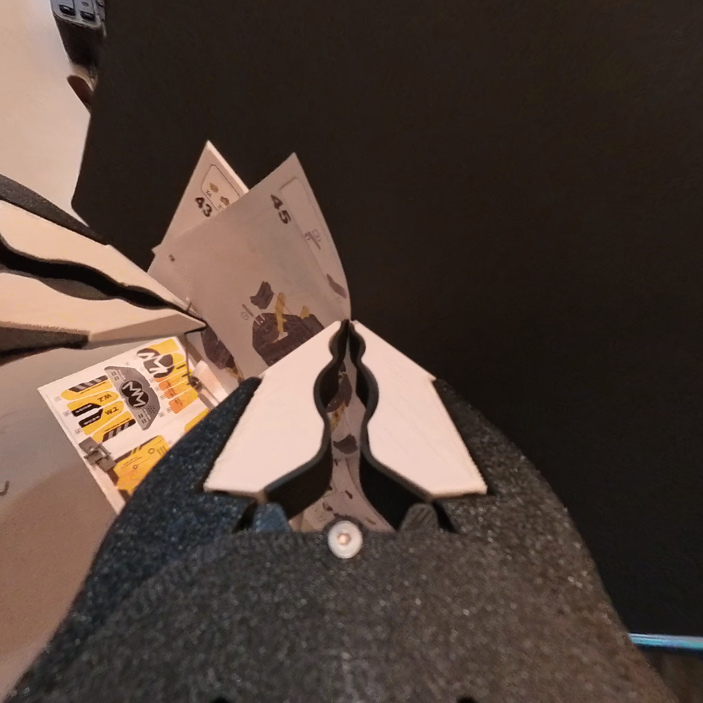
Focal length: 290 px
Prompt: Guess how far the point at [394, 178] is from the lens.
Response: Approximately 4.9 inches.

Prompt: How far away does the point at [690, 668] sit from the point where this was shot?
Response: Approximately 67.4 inches.

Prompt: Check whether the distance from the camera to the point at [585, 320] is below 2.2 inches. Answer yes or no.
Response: No.

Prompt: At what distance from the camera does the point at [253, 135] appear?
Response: Approximately 5.8 inches.

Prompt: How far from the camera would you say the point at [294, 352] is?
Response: Approximately 4.3 inches.

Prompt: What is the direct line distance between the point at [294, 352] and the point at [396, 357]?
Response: Approximately 1.5 inches.

